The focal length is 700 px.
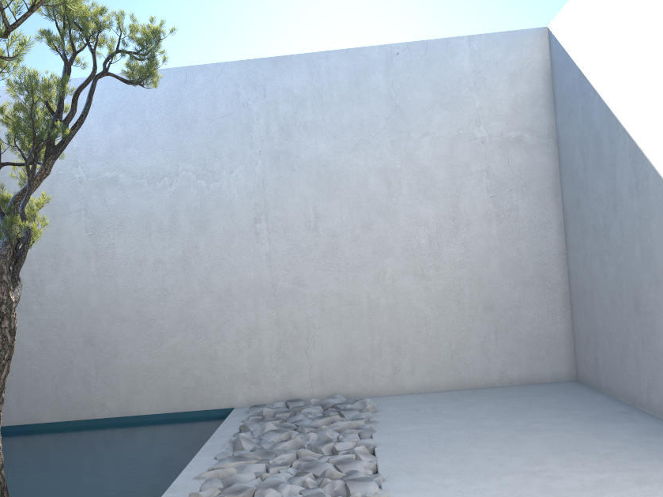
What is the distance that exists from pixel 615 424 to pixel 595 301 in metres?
1.19

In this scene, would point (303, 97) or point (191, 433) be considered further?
point (303, 97)

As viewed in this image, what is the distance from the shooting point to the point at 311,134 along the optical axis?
5594mm

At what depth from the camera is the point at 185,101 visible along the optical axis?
563cm

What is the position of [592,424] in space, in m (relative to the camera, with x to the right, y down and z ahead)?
(1.49, 1.01, 4.01)

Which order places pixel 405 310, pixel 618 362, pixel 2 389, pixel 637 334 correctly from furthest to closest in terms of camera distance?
pixel 405 310 → pixel 618 362 → pixel 637 334 → pixel 2 389

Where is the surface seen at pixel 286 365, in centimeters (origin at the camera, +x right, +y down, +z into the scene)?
(-36, 93, 553)

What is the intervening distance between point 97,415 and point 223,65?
2986 mm

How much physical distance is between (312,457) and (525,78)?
3469 millimetres

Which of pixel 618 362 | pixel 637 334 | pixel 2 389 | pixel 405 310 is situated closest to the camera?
pixel 2 389

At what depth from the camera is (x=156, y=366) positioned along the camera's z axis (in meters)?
5.55

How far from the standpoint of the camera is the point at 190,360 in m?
5.54

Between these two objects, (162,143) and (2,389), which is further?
(162,143)

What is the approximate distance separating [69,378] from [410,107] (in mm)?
3489

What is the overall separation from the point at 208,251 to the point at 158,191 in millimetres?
627

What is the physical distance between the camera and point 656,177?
3.90 meters

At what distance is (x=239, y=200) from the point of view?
5584mm

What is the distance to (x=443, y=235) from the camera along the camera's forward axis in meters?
5.54

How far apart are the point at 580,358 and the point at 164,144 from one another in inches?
144

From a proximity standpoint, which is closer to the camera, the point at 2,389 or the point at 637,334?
the point at 2,389

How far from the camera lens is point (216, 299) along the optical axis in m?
5.56

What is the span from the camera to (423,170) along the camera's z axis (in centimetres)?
557

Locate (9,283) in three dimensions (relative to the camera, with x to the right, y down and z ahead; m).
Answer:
(-1.29, 0.14, 2.74)
